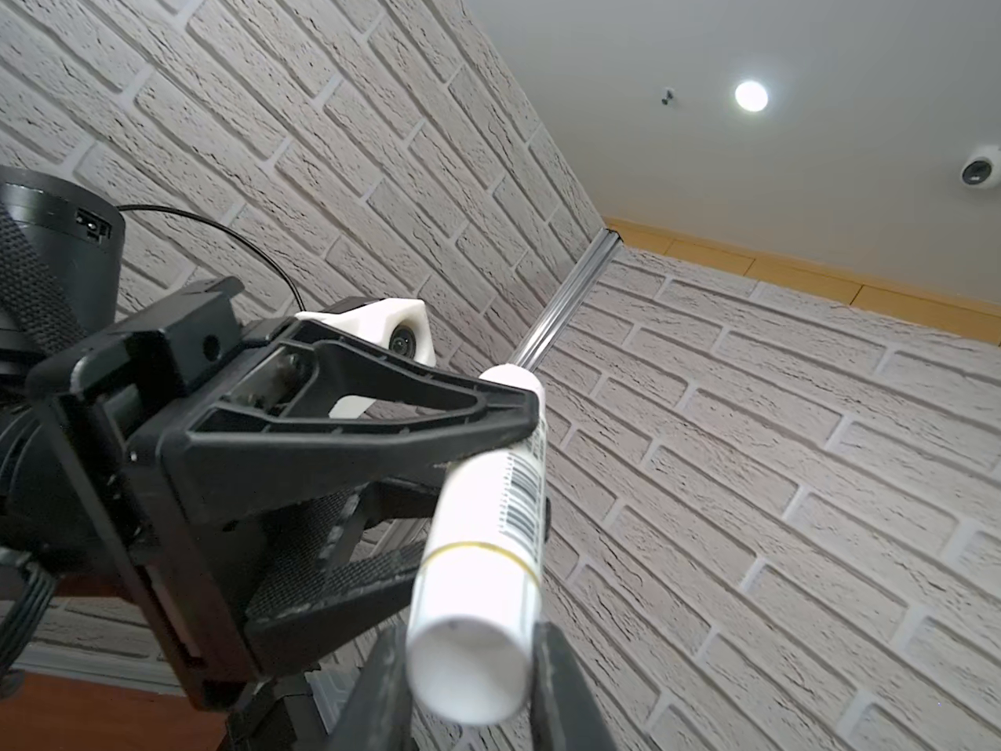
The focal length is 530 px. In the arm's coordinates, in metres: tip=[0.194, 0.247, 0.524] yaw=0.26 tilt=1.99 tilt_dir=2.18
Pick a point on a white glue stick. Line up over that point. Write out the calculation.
White glue stick: at (478, 588)
Spot straight below the gripper: (479, 659)
Gap right in the picture: about -0.009 m
Gap up in the picture: about -0.006 m (measured parallel to the ground, though from here the point appears above the landing spot)
Picture right, in the arm's axes = (cos(yaw), sin(yaw)) = (cos(0.26), sin(0.26)) = (0.966, 0.257)
Picture up, in the arm's axes = (-sin(yaw), cos(yaw)) = (-0.257, 0.966)
Move = gap right * picture right + gap up * picture up = -0.009 * (0.966, 0.257) + (-0.006) * (-0.257, 0.966) = (-0.007, -0.008) m
New position = tip + move = (0.194, 0.247) + (-0.007, -0.008) = (0.187, 0.239) m
Distance to move = sqrt((-0.007)^2 + (-0.008)^2) = 0.011 m
Lined up before moving (within 0.02 m)? 0.011 < 0.02, so yes
